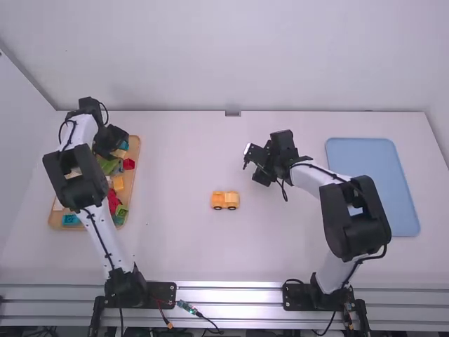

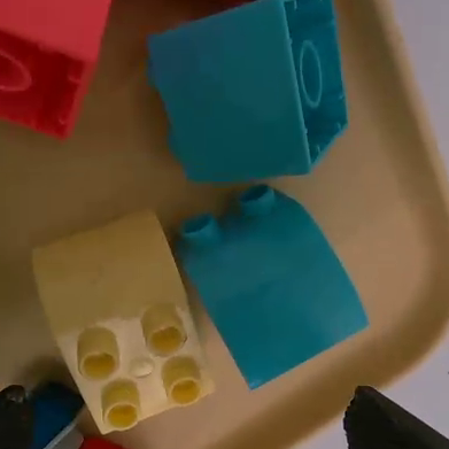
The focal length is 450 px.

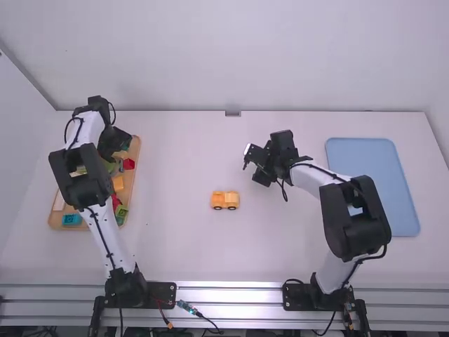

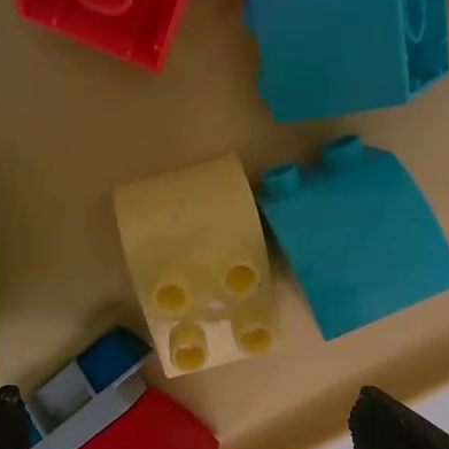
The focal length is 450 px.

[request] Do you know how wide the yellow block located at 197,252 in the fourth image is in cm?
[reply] 3.2
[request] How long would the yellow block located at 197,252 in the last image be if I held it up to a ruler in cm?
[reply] 4.9
